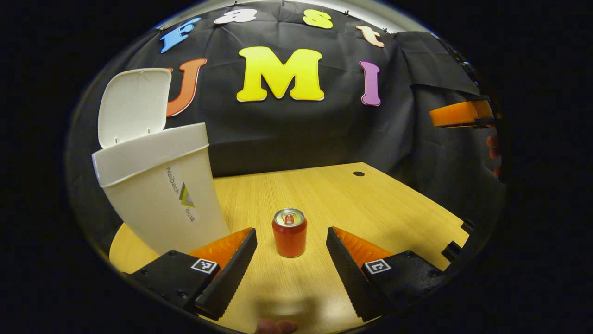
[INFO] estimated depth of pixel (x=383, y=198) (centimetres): 45.4
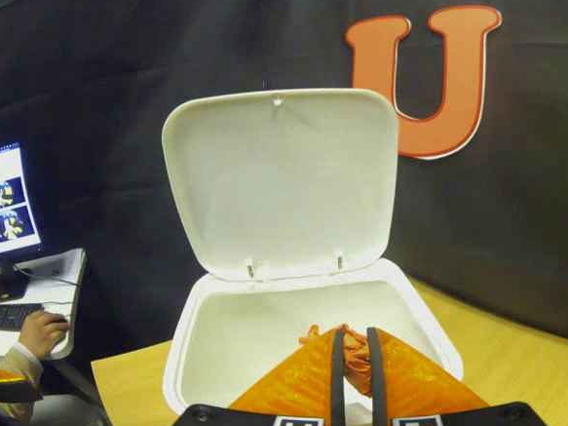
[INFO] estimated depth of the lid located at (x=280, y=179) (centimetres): 26.4
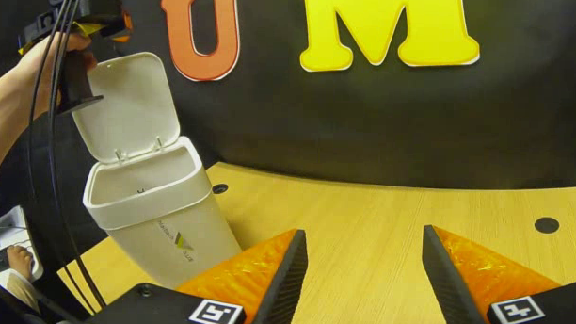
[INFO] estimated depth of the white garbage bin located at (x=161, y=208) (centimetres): 38.3
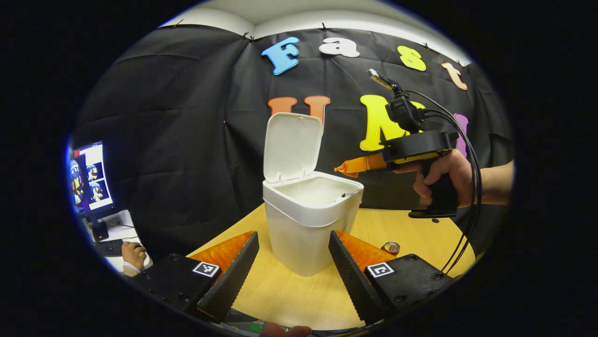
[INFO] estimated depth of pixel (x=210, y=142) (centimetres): 68.3
